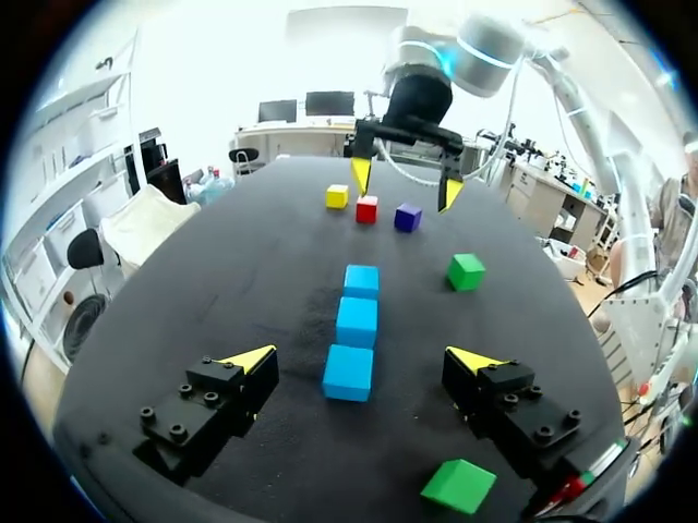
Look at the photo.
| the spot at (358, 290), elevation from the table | 3 centimeters |
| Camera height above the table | 17 centimeters |
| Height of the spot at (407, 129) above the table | 15 centimeters |
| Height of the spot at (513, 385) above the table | 10 centimeters |
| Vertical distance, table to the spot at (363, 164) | 11 centimeters |
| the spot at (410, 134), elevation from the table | 14 centimeters |
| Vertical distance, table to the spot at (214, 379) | 10 centimeters |
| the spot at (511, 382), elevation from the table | 10 centimeters |
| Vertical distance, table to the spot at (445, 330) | 0 centimeters |
